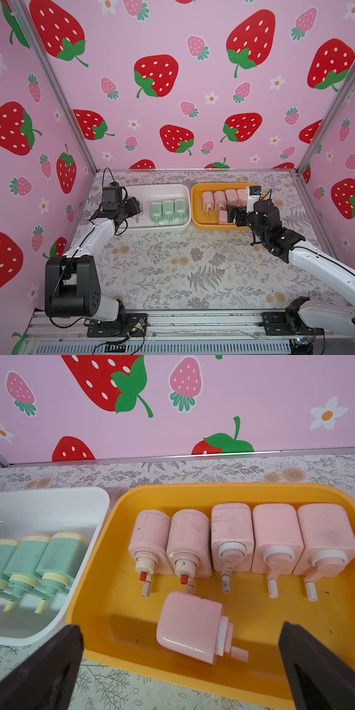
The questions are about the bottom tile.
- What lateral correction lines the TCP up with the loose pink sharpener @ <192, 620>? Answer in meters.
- Right by 0.012 m
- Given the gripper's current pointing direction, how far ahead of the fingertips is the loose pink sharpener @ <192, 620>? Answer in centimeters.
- 8.7 cm
